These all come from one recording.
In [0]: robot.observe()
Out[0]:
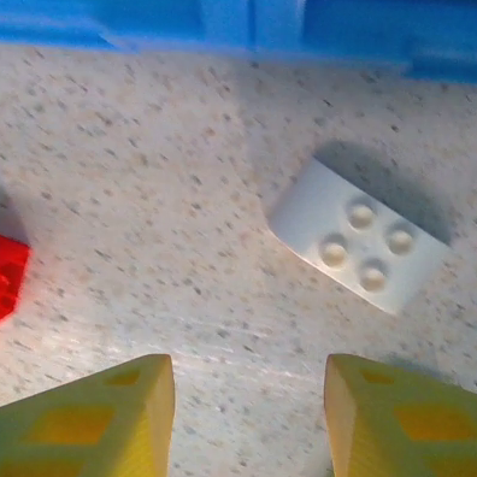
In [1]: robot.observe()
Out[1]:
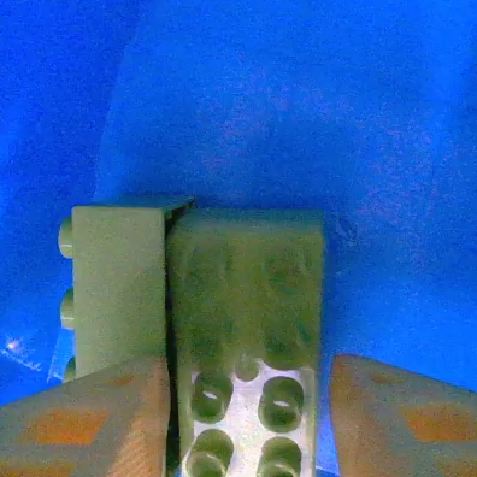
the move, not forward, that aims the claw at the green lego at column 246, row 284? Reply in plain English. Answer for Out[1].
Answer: 0.0 cm to the left and 1.9 cm up, then it's aligned.
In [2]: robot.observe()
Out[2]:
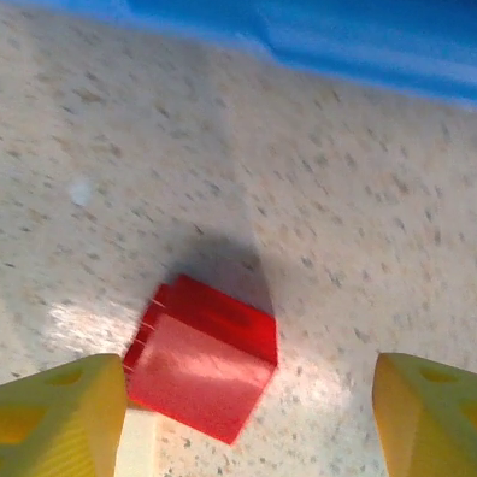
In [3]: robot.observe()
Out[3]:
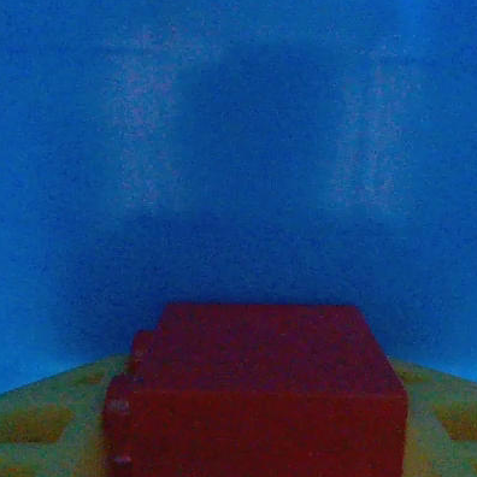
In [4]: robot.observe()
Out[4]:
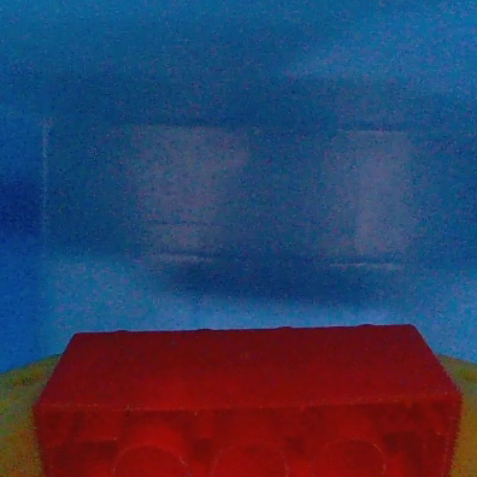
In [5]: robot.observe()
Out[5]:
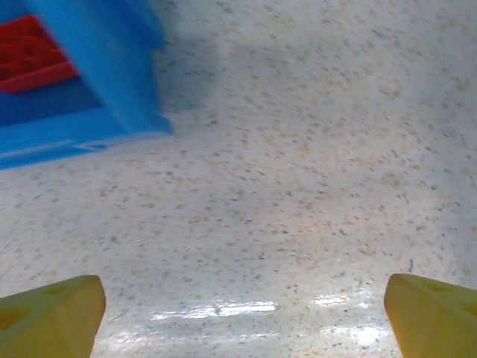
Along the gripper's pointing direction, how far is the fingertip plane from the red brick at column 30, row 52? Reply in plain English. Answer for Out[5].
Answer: I'd say 11.3 cm.
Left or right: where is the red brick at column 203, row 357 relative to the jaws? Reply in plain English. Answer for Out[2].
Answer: The answer is left.
